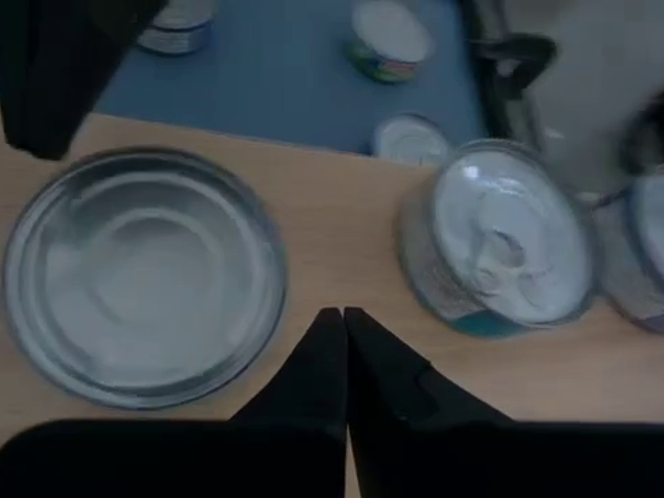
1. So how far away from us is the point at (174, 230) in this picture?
It's about 14.7 cm away.
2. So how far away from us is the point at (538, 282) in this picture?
It's about 19.3 cm away.
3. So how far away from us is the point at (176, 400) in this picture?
It's about 14.9 cm away.
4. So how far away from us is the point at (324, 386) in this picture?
It's about 6.8 cm away.
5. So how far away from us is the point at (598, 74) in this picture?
It's about 211.9 cm away.
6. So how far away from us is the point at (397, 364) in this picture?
It's about 7.7 cm away.
